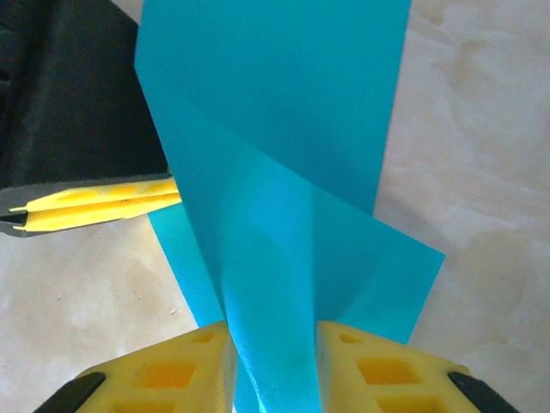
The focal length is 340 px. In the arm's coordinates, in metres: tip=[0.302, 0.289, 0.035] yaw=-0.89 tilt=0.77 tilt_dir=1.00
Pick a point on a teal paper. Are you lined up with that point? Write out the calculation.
Teal paper: pixel (270, 94)
Spot straight below the gripper: (287, 334)
Gap right in the image ~ -0.003 m
Gap up in the image ~ 0.080 m
Image right, in the arm's axes = (cos(yaw), sin(yaw)) = (cos(-0.89), sin(-0.89)) = (0.629, -0.777)
Image up, in the arm's axes = (-sin(yaw), cos(yaw)) = (0.777, 0.629)
Move = gap right * image right + gap up * image up = -0.003 * (0.629, -0.777) + 0.080 * (0.777, 0.629) = (0.060, 0.053) m
Target = tip + move = (0.302, 0.289) + (0.060, 0.053) = (0.362, 0.342) m
Distance to move = sqrt(0.060**2 + 0.053**2) = 0.080 m
Lined up (within 0.02 m)? 0.080 >= 0.02, so no
